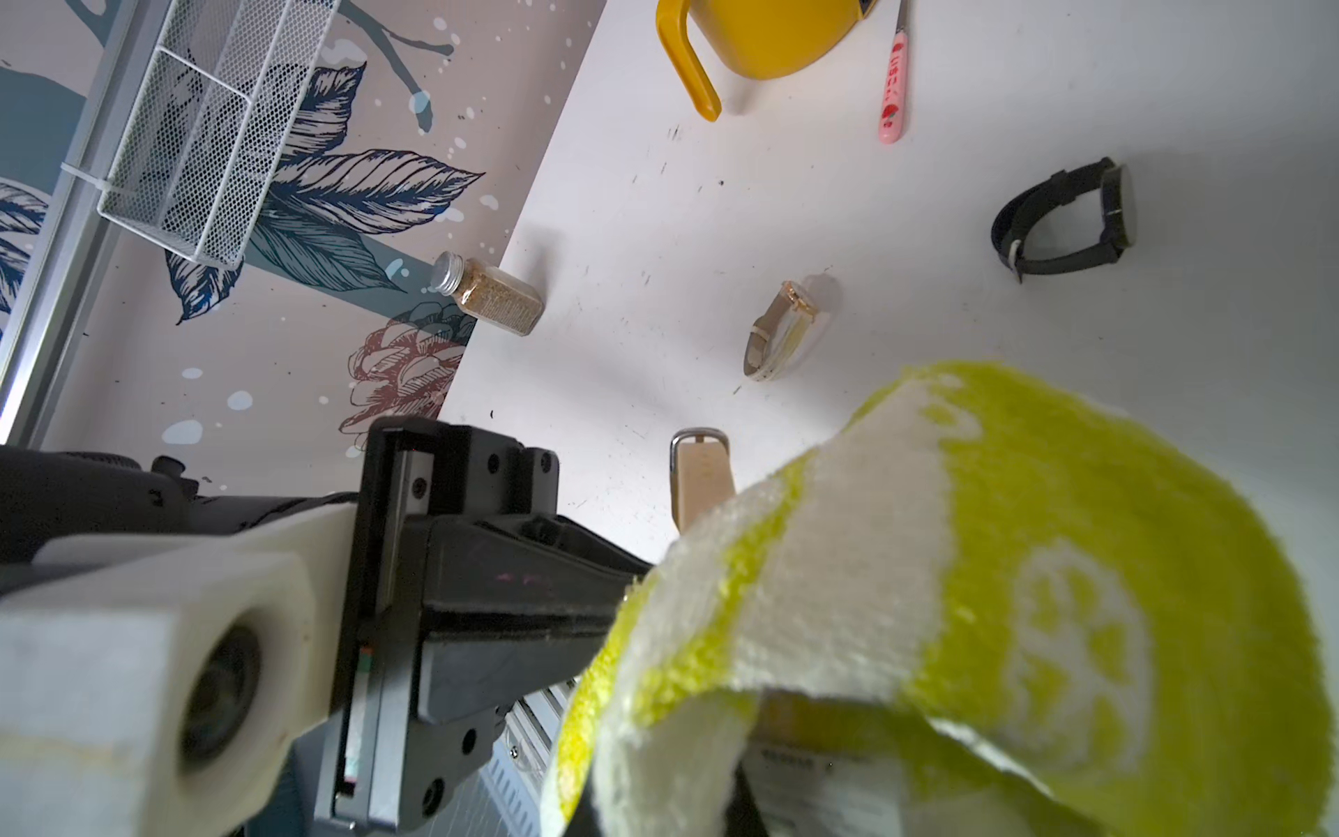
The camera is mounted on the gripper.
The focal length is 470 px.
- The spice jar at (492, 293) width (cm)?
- Approximately 6 centimeters.
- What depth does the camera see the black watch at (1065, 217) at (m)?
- 0.28 meters, roughly.
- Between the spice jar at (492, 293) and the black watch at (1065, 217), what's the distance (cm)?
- It's about 49 centimeters.
